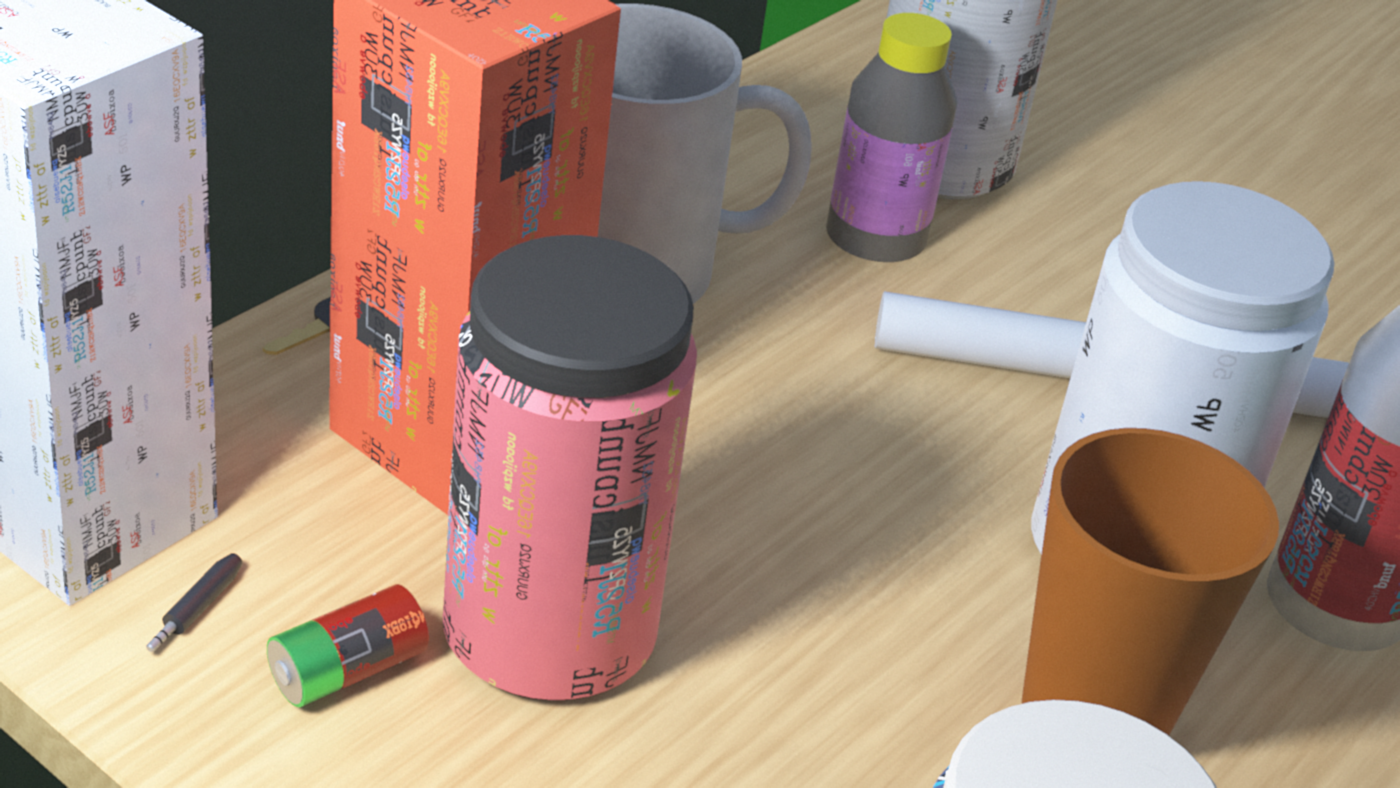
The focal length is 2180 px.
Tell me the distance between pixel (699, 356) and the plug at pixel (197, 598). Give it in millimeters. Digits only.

253

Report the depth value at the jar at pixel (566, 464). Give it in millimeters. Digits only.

690

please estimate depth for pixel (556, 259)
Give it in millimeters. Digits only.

710

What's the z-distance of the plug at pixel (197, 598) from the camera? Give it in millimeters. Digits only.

771

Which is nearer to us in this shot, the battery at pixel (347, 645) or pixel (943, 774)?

pixel (943, 774)

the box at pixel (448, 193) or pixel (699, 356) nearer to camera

box at pixel (448, 193)

